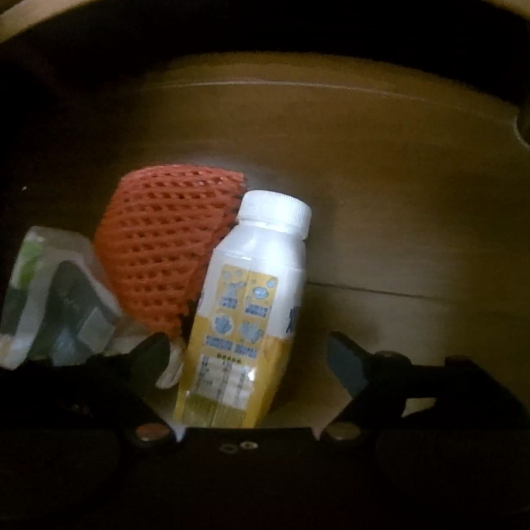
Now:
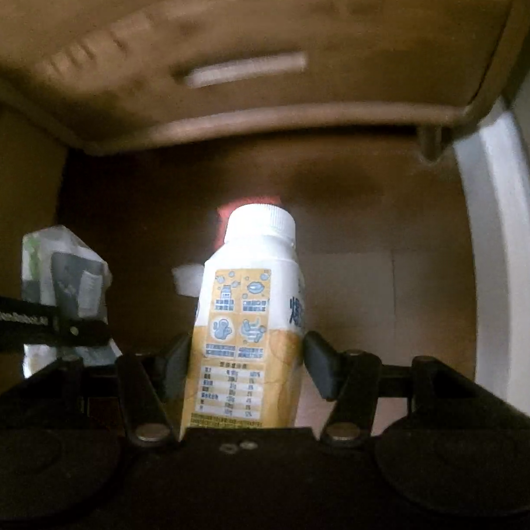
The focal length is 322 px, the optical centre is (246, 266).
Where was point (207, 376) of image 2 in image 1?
moved
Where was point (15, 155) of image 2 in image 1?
out of view
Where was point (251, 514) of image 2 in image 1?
on the gripper
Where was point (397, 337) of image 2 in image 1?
hidden
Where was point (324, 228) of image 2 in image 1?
[331, 222]
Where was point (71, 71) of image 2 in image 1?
out of view
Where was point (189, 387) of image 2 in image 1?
moved
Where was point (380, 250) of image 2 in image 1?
[436, 289]
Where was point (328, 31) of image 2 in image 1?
out of view
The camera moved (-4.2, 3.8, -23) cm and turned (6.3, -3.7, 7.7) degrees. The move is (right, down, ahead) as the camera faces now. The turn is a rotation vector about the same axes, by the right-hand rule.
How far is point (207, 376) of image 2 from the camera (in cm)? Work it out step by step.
Match in image 1: it moved, so can't triangulate
Depth by eye ≈ 12.0 cm
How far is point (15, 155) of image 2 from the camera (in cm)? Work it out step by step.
Match in image 1: out of view, so can't triangulate
Depth by eye ≈ 26.8 cm
